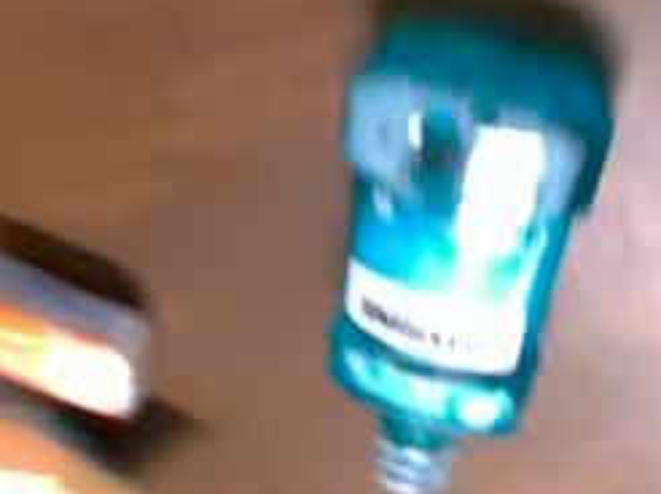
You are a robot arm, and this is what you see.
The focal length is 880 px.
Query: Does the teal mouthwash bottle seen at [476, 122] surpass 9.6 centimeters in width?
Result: No
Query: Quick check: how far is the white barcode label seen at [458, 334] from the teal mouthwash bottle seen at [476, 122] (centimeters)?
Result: Roughly 7.4 centimeters
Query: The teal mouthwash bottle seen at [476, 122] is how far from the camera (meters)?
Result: Roughly 0.243 meters
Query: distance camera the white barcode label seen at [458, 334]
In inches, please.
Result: Roughly 11.1 inches
